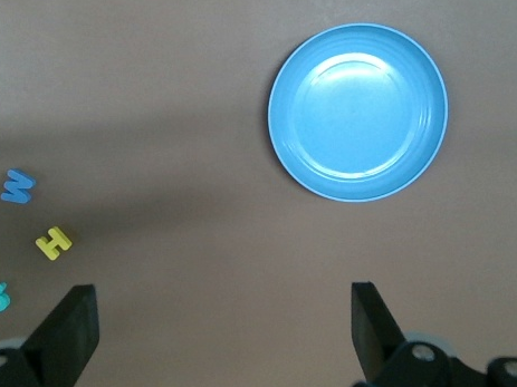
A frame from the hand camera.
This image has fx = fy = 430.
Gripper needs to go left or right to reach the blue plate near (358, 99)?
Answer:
right
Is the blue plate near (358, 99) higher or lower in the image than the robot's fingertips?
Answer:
higher
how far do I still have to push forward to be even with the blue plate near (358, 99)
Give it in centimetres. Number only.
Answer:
33.4
